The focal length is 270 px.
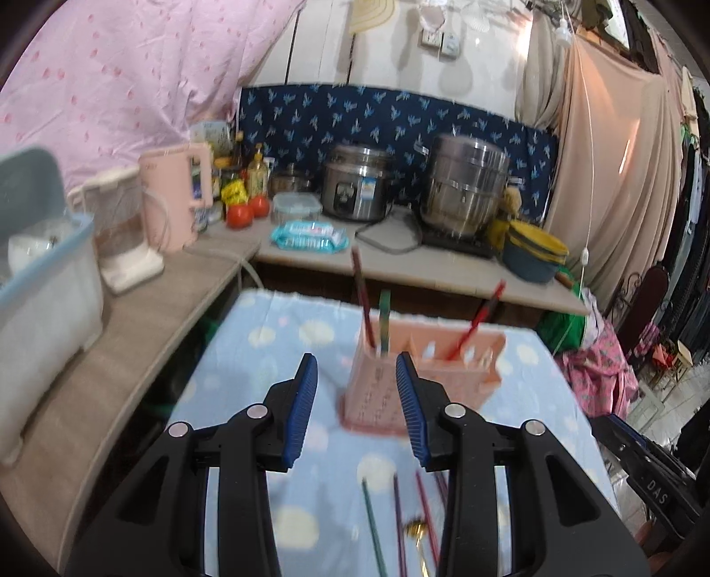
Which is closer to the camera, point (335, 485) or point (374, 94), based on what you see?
point (335, 485)

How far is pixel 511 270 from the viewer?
0.798m

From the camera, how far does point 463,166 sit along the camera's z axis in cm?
71.3

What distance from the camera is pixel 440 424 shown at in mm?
74

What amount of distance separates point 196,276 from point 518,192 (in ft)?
3.472

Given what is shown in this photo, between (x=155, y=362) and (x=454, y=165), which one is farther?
(x=454, y=165)

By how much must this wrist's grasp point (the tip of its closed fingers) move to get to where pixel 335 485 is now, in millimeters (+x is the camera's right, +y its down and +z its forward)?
(-23, 188, 118)

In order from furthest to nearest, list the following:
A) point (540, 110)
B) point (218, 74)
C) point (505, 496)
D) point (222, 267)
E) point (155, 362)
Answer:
1. point (540, 110)
2. point (218, 74)
3. point (222, 267)
4. point (155, 362)
5. point (505, 496)

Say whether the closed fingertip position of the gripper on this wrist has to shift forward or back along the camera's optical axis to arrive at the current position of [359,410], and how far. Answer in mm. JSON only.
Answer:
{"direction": "forward", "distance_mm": 163}

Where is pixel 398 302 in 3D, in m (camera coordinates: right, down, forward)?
(0.129, 0.043, 0.819)

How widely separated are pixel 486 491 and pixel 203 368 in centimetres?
40.4

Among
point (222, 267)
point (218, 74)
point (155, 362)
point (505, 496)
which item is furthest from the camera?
point (218, 74)

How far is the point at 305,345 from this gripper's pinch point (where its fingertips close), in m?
0.313

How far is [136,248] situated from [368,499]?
59.2cm

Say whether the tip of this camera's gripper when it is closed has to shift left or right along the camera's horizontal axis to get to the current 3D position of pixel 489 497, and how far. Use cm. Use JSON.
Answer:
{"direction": "right", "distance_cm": 3.1}

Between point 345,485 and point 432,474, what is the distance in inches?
4.28

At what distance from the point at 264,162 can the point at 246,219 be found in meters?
0.336

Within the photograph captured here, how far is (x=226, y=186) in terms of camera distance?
2.809ft

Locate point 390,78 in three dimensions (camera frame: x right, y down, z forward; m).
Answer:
(0.153, -0.925, 0.938)

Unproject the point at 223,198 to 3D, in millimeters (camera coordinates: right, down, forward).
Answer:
(-473, -321, 858)

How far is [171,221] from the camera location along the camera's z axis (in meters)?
0.510

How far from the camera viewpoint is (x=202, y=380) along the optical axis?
32.9 centimetres

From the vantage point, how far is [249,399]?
0.324m

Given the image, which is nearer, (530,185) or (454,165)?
(454,165)

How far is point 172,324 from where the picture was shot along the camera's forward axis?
35.7 cm

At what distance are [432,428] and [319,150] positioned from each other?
1189 mm

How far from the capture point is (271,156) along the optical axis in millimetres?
1101
